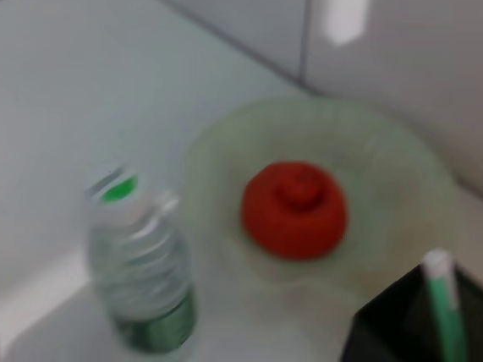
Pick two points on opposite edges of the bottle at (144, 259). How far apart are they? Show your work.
Physical size ≈ 5.4 cm
Endpoints: (91, 269), (186, 252)
Size in pixels = √((186 - 91)² + (269 - 252)²) = 97 px
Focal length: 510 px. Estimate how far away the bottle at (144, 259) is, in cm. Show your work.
Depth = focal length × physical size / size in pixels = 510 × 5.4 / 97 = 28.4 cm
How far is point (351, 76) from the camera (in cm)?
52.1
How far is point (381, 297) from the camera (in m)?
0.283
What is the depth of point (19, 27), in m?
0.664
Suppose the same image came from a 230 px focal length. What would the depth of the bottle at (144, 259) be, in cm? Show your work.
Depth = focal length × physical size / size in pixels = 230 × 5.4 / 97 = 12.8 cm
